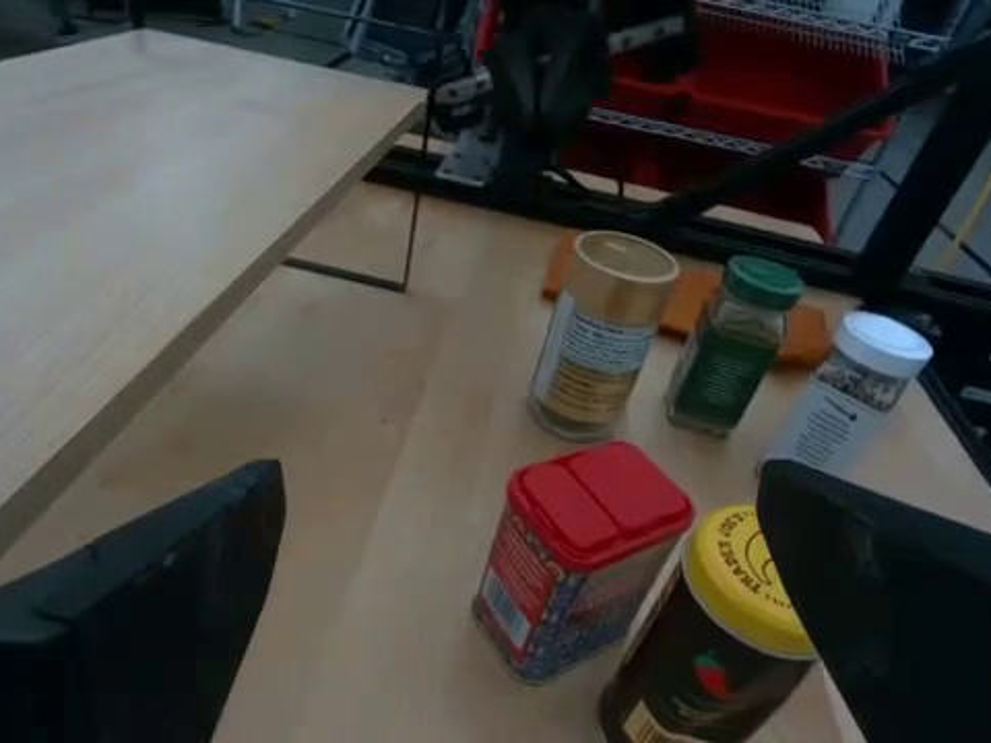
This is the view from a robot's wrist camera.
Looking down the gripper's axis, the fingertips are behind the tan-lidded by 9.8 inches.
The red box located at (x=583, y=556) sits 5.1 inches from the gripper's fingertips.
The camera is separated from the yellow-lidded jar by 7.9 inches.
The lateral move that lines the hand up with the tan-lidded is 2.4 inches right.
